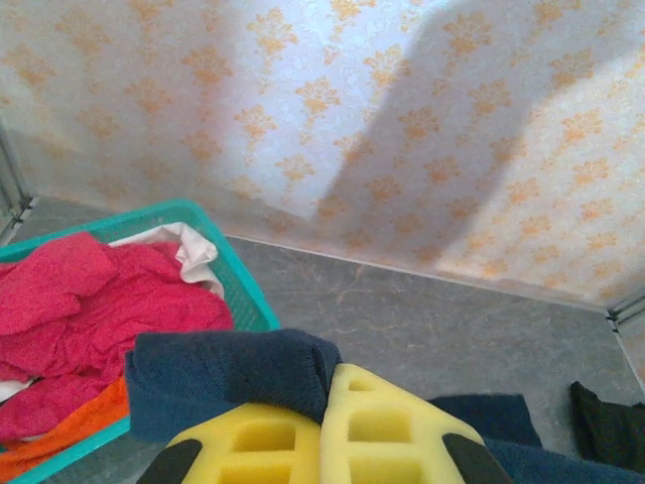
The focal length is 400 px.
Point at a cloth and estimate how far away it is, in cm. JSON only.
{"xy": [77, 301], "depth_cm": 46.0}
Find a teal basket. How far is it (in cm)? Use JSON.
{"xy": [252, 312], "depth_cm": 51.6}
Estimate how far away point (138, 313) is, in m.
0.481
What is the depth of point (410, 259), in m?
0.760
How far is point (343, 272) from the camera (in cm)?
71.0
